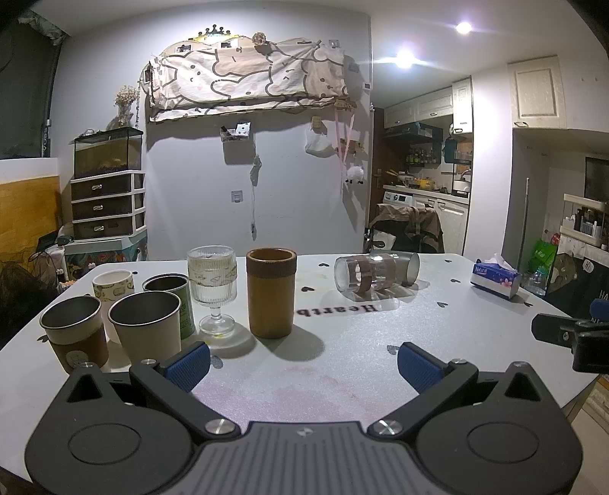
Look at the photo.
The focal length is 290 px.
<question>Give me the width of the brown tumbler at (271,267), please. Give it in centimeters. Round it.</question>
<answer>approx. 7 centimeters</answer>
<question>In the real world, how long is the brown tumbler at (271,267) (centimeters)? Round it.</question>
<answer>approx. 13 centimeters</answer>
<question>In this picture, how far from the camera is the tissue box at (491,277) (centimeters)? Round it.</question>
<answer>approx. 57 centimeters</answer>
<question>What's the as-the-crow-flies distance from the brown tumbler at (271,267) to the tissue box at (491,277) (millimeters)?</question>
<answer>approx. 529 millimeters</answer>
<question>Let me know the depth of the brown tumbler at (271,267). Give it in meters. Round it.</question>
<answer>approx. 0.37 meters</answer>
